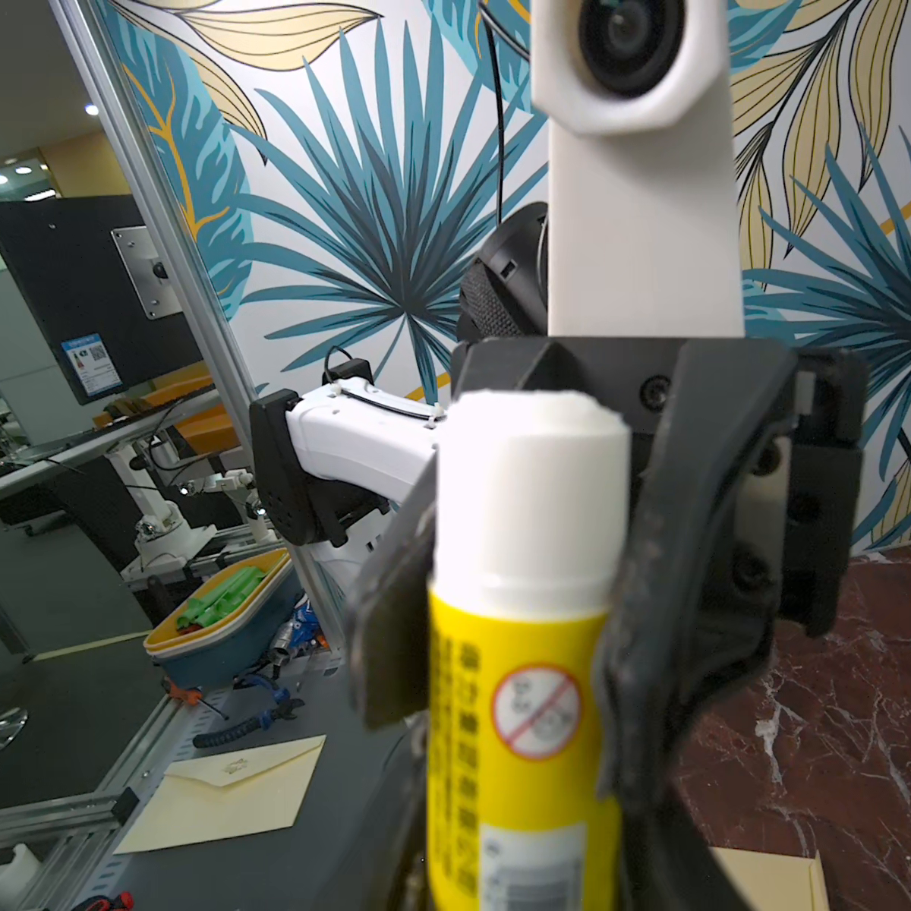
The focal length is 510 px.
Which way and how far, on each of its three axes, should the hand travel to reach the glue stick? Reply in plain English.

Expressed in the hand's own frame, the displacement to the glue stick is 0.002 m left, 0.041 m up and 0.029 m back.

